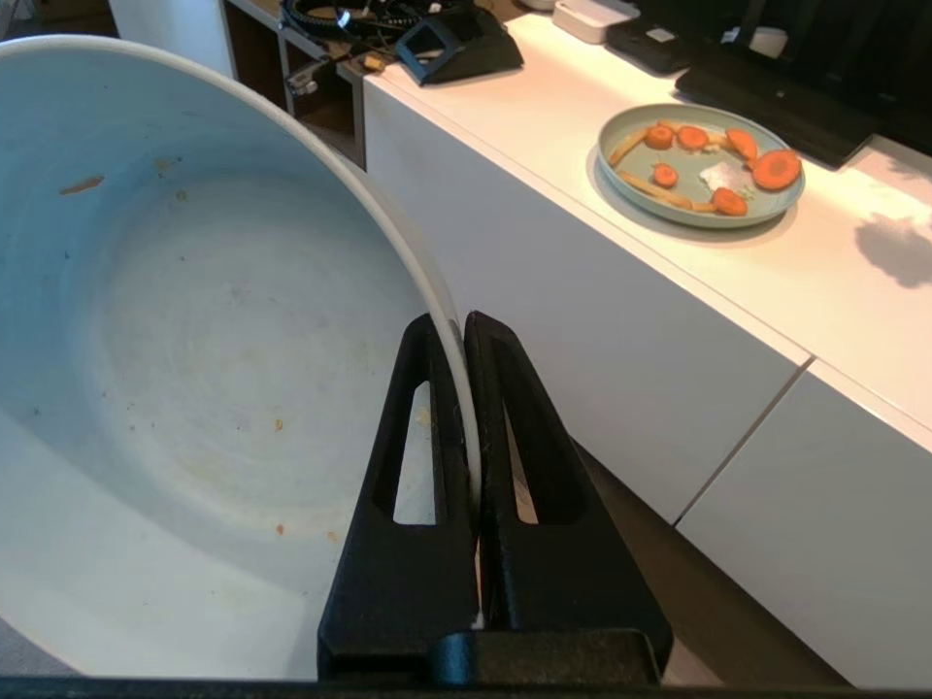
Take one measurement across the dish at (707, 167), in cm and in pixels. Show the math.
True span ≈ 19.4 cm
Opposite edges: (598, 144), (802, 188)
Span in the image = sqrt((802 - 598)^2 + (188 - 144)^2) = 209 px
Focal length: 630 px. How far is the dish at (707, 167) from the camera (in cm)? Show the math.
Distance from the camera = focal length * true span / span in the image = 630 * 19.4 / 209 = 58.5 cm
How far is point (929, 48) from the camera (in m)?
0.627
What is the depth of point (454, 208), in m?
0.740
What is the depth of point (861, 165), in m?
0.649
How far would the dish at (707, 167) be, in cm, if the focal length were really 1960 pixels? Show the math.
Distance from the camera = focal length * true span / span in the image = 1960 * 19.4 / 209 = 181.9 cm
